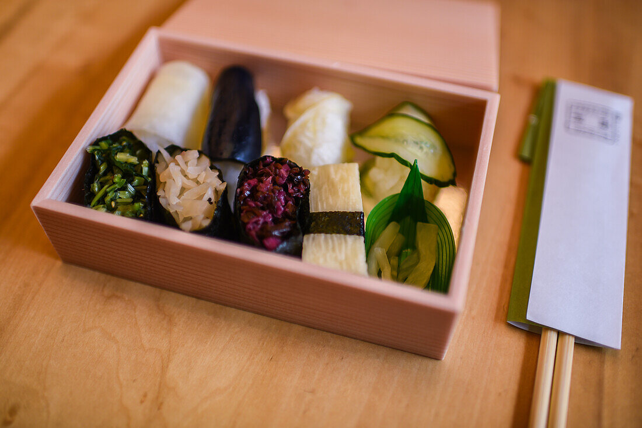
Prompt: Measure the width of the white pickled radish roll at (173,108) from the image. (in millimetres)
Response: Around 31 mm across.

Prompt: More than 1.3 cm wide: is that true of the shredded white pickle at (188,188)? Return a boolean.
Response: true

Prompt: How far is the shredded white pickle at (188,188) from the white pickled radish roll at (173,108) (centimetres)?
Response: approx 5.4 cm

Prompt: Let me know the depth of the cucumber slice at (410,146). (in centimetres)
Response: The cucumber slice at (410,146) sits about 27.4 cm away.

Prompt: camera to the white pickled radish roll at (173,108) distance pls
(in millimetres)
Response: About 289 mm.

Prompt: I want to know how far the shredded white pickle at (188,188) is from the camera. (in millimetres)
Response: The shredded white pickle at (188,188) sits about 252 mm away.

